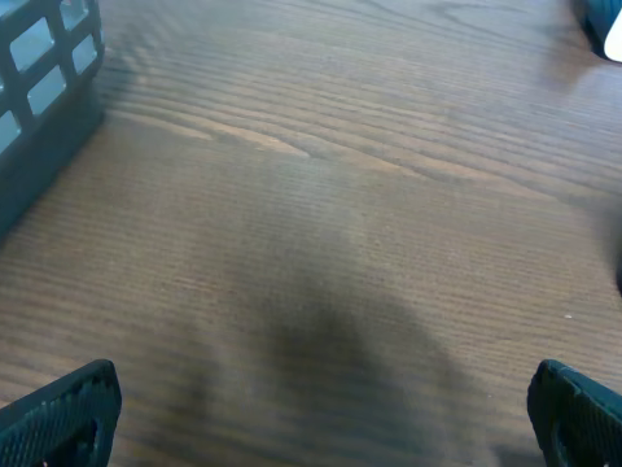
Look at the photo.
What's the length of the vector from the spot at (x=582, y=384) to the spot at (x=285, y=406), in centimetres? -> Roughly 11.7 centimetres in a straight line.
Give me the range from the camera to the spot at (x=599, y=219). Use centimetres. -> The camera is 25.2 centimetres from the spot at (x=599, y=219).
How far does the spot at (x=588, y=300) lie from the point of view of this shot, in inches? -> It's roughly 8.5 inches from the lens.
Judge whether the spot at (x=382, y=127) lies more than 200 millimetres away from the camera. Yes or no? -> yes
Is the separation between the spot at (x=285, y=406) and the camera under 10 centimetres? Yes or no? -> no
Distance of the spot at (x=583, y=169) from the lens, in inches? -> Looks like 11.0 inches.
